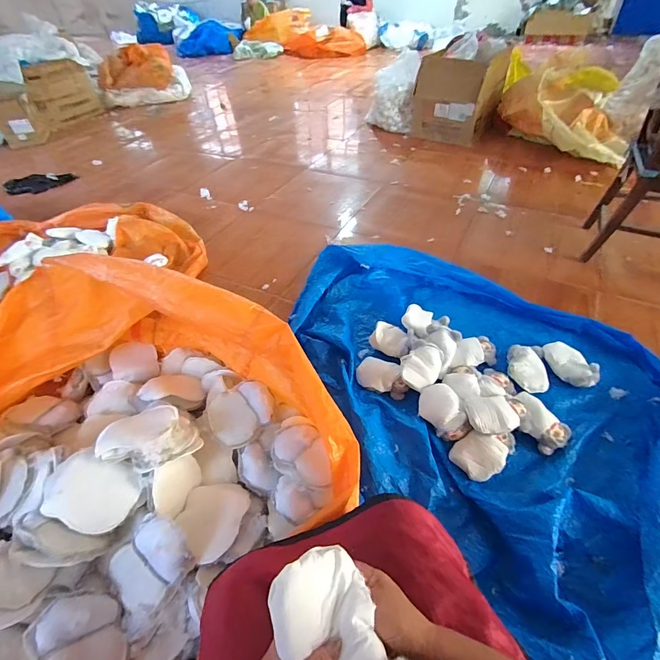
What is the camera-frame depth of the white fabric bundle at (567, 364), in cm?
120.7
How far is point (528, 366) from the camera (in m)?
1.161
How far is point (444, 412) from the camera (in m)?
1.048
